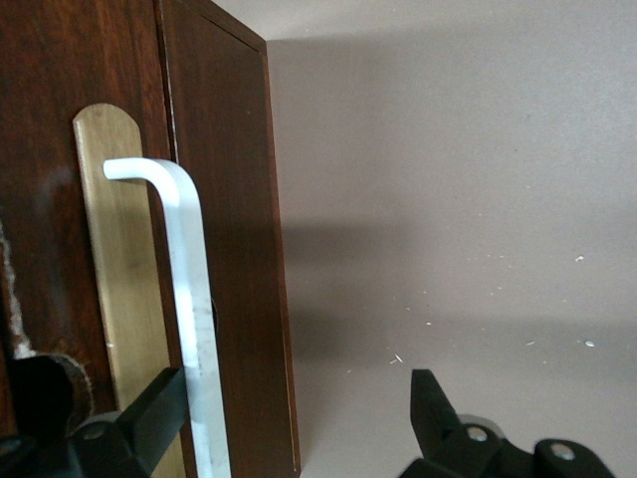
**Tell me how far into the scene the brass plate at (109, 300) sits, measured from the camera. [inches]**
5.6 inches or so.

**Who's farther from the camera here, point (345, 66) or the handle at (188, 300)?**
I think point (345, 66).

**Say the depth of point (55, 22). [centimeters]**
It's about 12.7 centimeters away.

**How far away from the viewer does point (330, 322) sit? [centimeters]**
Estimated at 29.5 centimeters.

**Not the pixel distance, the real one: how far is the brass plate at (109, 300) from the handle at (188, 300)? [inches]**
Around 1.2 inches, point to point.

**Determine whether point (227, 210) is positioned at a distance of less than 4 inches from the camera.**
no

